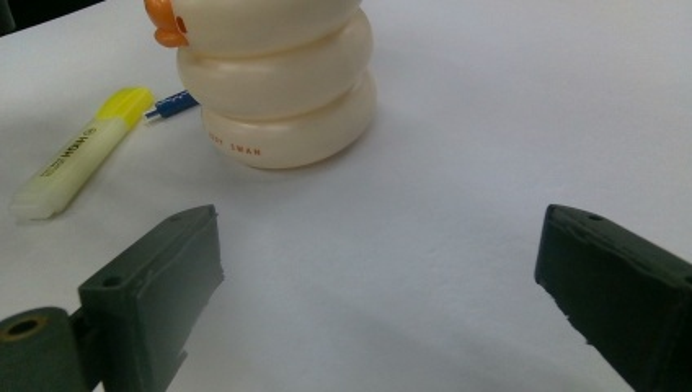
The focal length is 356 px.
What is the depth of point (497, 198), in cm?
16.5
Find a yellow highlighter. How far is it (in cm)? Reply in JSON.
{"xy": [79, 154], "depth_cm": 20.7}
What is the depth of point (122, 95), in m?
0.252
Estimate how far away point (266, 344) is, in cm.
13.1
